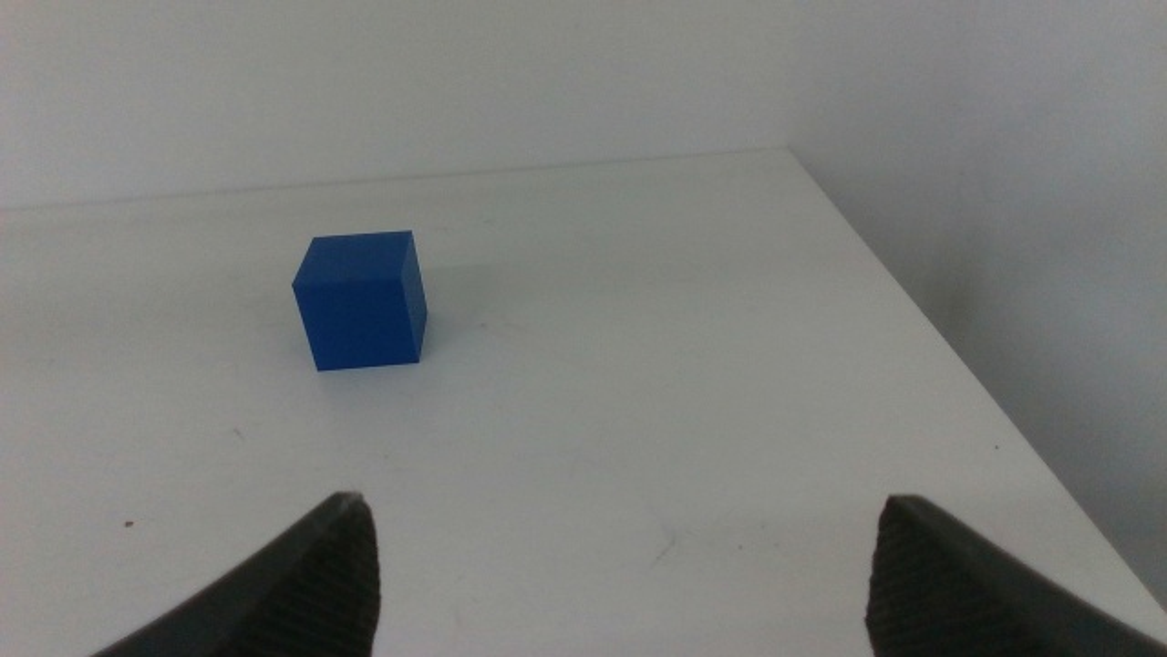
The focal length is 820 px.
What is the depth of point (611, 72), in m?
0.599
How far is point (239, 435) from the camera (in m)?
0.375
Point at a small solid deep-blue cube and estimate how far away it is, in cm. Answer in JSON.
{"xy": [361, 300], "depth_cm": 39.2}
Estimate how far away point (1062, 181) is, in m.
0.527
